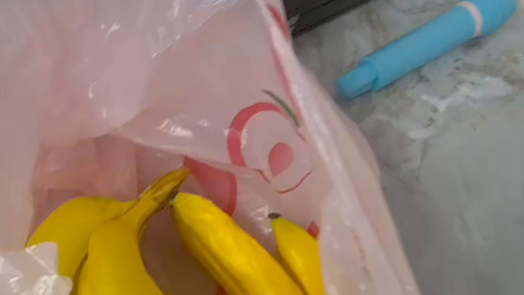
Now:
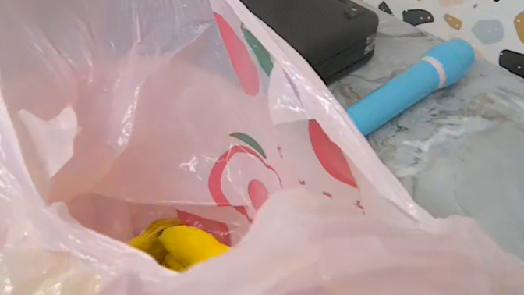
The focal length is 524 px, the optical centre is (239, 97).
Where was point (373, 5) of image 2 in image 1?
out of view
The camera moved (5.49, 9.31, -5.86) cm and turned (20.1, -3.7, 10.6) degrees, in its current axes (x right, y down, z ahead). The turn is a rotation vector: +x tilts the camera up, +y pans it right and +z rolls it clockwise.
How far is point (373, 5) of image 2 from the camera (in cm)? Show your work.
Match in image 1: out of view, so can't triangulate
Depth by eye ≈ 77.1 cm
